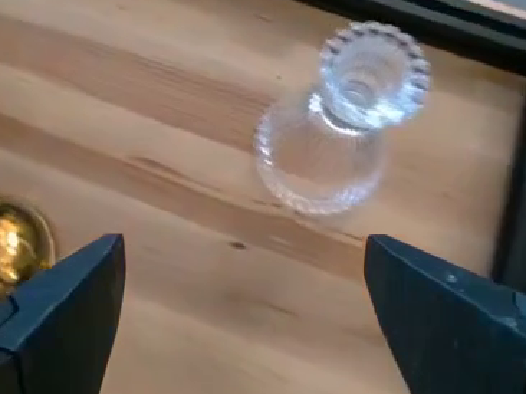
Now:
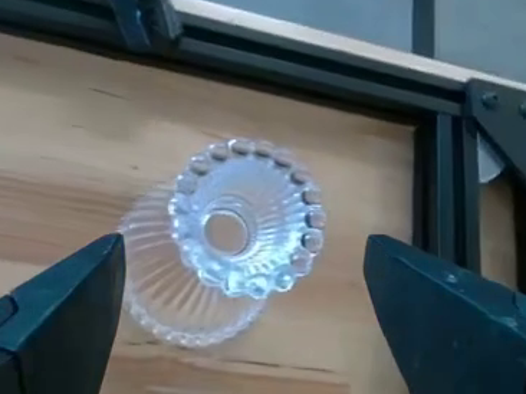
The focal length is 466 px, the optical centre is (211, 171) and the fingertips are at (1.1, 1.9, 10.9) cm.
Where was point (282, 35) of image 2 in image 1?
out of view
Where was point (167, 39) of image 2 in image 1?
out of view
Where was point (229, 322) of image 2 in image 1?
[338, 197]
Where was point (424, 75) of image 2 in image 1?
out of view
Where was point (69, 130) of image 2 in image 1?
[234, 44]
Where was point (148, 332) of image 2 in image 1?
[274, 196]
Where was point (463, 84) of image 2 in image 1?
out of view
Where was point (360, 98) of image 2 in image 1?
[478, 42]
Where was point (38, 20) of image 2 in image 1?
out of view
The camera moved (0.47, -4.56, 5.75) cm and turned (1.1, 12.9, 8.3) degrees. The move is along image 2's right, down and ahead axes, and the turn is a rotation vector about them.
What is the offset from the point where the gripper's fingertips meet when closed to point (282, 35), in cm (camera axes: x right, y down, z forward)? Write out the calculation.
Match in image 1: out of view, so can't triangulate
Depth by eye ≈ 21.5 cm
Right of the camera = (x − centre x) × depth ÷ focal length = (282 − 211) × 21.5 ÷ 466 = 3.3 cm
Down from the camera = (y − centre y) × depth ÷ focal length = (35 − 171) × 21.5 ÷ 466 = -6.3 cm
From the fingertips = (right, down, depth) − fingertips = (3.3, -6.3, 21.5) − (1.1, 1.9, 10.9) = (2.2, -8.2, 10.6) cm
If I closed now, would that point be between the fingertips? no
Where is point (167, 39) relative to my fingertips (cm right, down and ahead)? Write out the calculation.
Match in image 1: out of view, so can't triangulate
Depth by eye ≈ 19.2 cm
Right of the camera = (x − centre x) × depth ÷ focal length = (167 − 211) × 19.2 ÷ 466 = -1.8 cm
Down from the camera = (y − centre y) × depth ÷ focal length = (39 − 171) × 19.2 ÷ 466 = -5.4 cm
From the fingertips = (right, down, depth) − fingertips = (-1.8, -5.4, 19.2) − (1.1, 1.9, 10.9) = (-2.9, -7.3, 8.3) cm
If I closed now, would that point be between the fingertips? no
